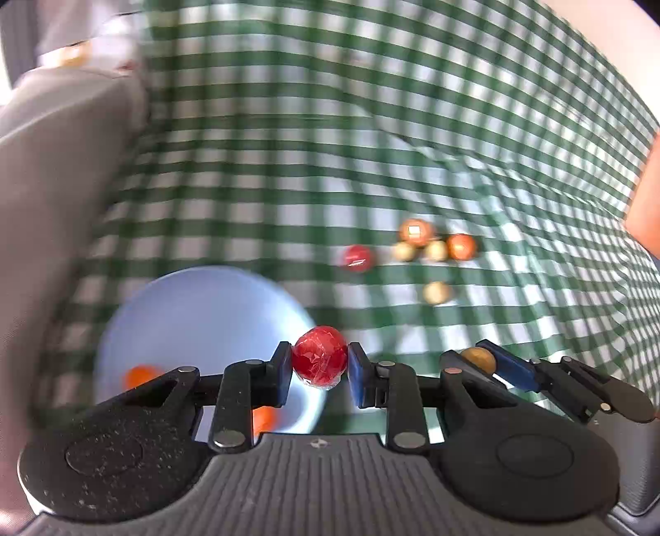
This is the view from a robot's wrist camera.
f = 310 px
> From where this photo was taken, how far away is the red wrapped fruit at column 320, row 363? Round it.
14 cm
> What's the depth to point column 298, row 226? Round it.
36 cm
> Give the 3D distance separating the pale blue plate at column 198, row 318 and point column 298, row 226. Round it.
16 cm
